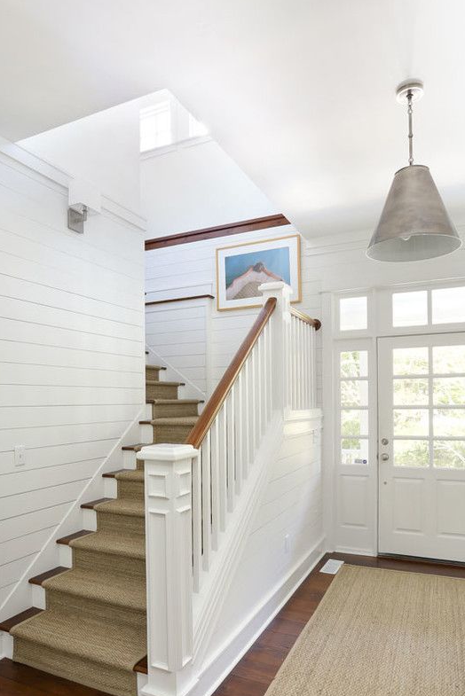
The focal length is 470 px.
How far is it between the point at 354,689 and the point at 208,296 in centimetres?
338

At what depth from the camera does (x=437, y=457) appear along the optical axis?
3.78 m

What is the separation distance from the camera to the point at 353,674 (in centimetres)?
219

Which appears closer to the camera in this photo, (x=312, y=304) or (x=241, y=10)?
(x=241, y=10)

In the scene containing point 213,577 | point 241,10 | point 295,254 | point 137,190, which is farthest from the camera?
point 295,254

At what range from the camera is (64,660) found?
2.17 m

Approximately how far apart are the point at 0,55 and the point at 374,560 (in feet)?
13.4

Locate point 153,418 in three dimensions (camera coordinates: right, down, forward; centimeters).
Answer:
(-62, 56, 363)

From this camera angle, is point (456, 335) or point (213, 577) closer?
point (213, 577)

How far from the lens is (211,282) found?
4.72 meters

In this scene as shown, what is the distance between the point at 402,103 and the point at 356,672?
2.79 m

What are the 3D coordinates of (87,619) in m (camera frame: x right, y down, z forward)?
(-0.74, 1.39, 2.33)

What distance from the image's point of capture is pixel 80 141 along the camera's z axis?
3165 mm

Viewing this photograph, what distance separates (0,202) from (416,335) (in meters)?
3.16

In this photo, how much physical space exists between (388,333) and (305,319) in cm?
76

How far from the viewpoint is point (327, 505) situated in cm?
406

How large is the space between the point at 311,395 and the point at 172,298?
5.98ft

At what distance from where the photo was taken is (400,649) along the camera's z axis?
2.41m

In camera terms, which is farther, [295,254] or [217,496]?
[295,254]

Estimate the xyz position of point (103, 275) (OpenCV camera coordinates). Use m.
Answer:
(-0.89, -0.49, 3.27)

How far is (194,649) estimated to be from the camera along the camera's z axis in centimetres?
193

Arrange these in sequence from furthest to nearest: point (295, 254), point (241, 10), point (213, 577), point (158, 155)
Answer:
point (158, 155) > point (295, 254) > point (213, 577) > point (241, 10)

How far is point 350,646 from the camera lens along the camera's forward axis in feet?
8.00
